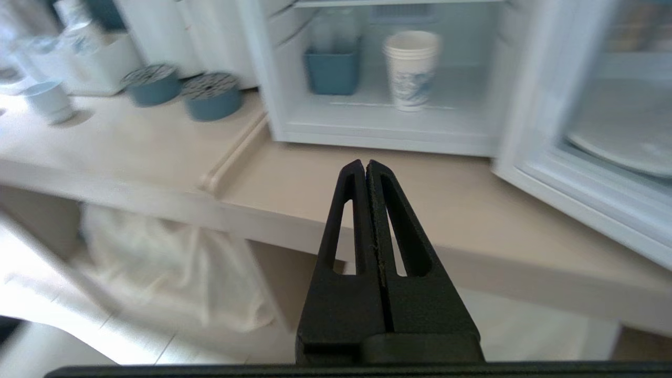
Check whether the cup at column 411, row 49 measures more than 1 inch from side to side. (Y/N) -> Y
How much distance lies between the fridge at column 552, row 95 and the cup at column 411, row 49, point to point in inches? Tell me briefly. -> Straight line: 8 inches.
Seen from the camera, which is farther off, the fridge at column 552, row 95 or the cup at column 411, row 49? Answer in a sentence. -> The cup is more distant.
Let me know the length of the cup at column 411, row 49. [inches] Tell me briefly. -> Roughly 4 inches.
